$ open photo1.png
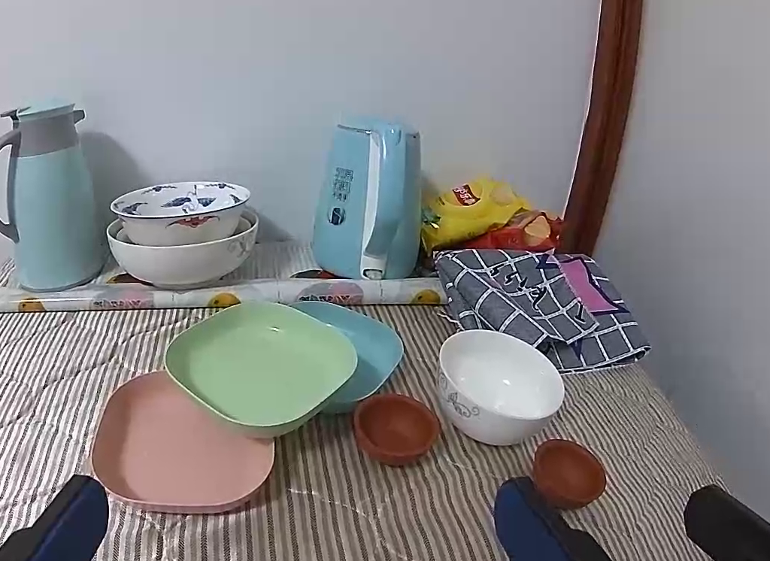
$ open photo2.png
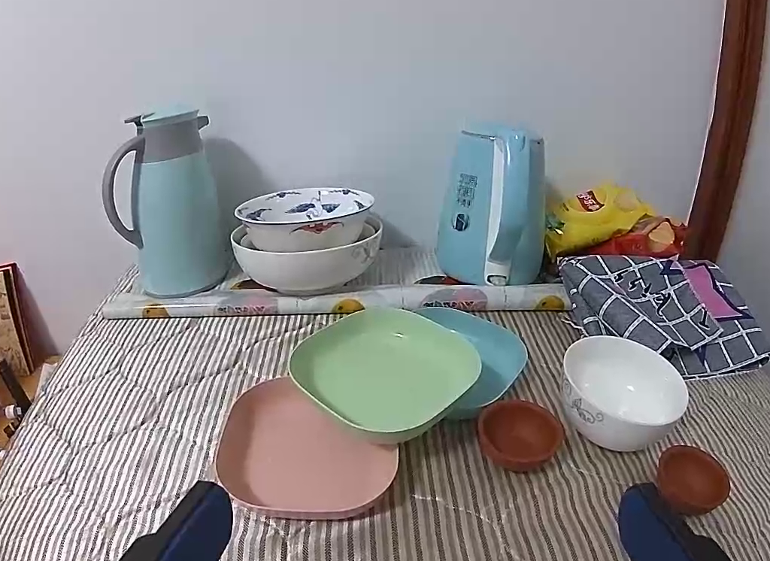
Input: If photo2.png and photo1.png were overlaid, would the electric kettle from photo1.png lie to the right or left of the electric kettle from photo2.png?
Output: Left
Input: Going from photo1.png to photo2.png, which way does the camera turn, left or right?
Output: Left
